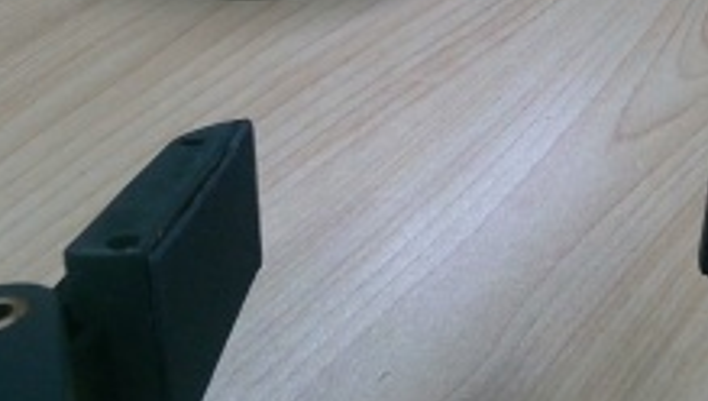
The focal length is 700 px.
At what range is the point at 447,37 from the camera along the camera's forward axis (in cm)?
20.1

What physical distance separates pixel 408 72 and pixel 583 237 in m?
0.068

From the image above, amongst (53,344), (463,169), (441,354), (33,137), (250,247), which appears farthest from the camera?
(33,137)

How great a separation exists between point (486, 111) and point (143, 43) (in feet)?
0.345

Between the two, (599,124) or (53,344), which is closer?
(53,344)

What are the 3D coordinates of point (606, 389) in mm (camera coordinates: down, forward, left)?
(37, 137, -49)

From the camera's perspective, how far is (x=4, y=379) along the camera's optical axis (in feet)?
0.199

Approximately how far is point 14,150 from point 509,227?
0.425 ft

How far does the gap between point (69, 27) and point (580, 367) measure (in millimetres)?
177

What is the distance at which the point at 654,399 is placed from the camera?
13.5 cm

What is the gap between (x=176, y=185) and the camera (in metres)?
0.083

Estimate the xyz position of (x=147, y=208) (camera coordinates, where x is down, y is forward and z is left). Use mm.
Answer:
(1, 78, 22)

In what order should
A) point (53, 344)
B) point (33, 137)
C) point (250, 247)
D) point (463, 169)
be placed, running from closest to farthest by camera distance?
point (53, 344) < point (250, 247) < point (463, 169) < point (33, 137)

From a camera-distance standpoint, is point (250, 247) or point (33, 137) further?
point (33, 137)

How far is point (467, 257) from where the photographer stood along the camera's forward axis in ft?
0.517

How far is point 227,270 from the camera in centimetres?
9.1

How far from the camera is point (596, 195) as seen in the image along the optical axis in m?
0.163

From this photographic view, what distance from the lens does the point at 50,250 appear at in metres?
0.171

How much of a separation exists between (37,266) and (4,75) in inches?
2.82

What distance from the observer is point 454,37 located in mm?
201

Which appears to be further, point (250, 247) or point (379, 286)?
point (379, 286)

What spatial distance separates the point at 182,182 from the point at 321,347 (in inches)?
2.93

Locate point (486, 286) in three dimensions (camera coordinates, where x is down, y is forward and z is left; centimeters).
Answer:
(1.8, 15.3, -2.9)
